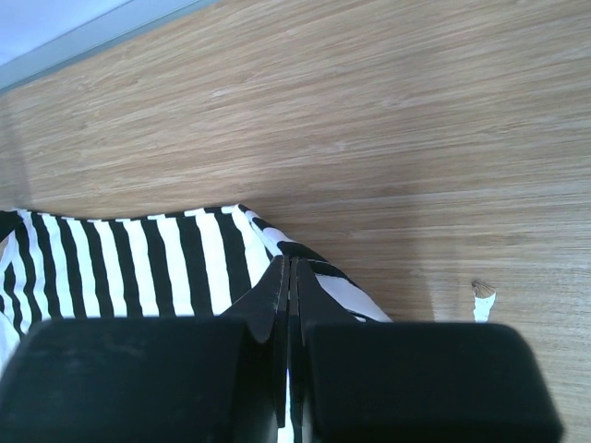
In terms of distance to the camera, which is greater: the spot at x=379, y=142 or the spot at x=202, y=289? Use a full sentence.
Between the spot at x=379, y=142 and the spot at x=202, y=289, the more distant from the lens is the spot at x=202, y=289.
Give the depth of the spot at x=223, y=28 relative to the camera. Use a full sentence.
Along the camera's viewing axis, the spot at x=223, y=28 is 0.227 m out.
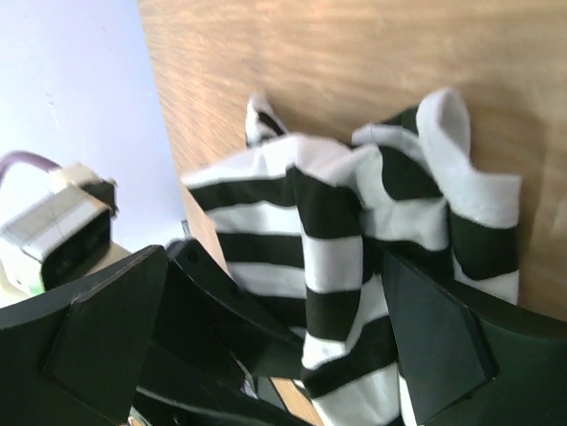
In terms of distance to the camera, which is greater: the spot at x=296, y=196 or the spot at x=137, y=392? Use a full sentence.
Between the spot at x=296, y=196 and the spot at x=137, y=392, the more distant from the lens is the spot at x=137, y=392.
Give the depth of the spot at x=562, y=138 relative to the camera. Use a full sentence.
Along the camera's viewing axis, the spot at x=562, y=138 is 0.085 m out.
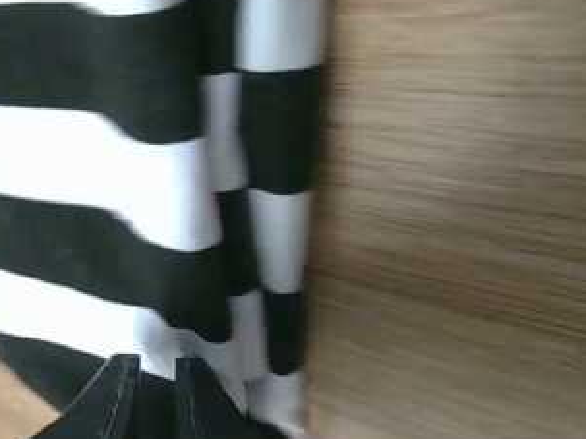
In terms of distance to the camera, which is greater: the spot at x=294, y=146 or the spot at x=53, y=146? Use a full sentence.
Between the spot at x=294, y=146 and the spot at x=53, y=146, the more distant from the lens is the spot at x=53, y=146.
Give the depth of the spot at x=407, y=262 relative to the camera. Use a full sentence.
Along the camera's viewing axis, the spot at x=407, y=262 is 0.124 m out.
